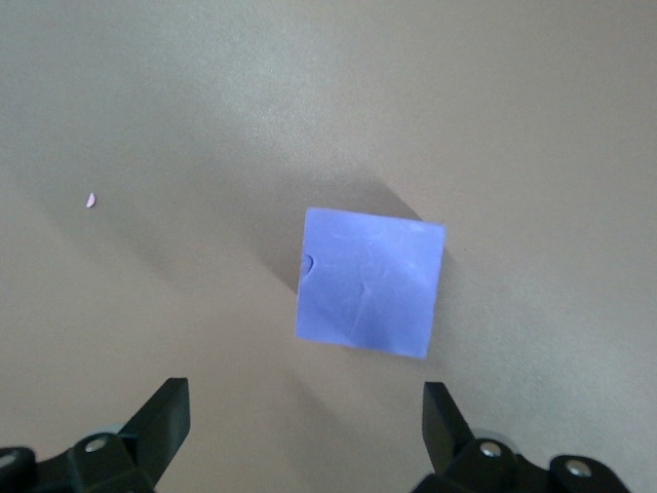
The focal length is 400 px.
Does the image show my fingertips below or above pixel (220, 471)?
above

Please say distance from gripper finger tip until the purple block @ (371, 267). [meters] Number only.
0.062

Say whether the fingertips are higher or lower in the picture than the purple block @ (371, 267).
lower

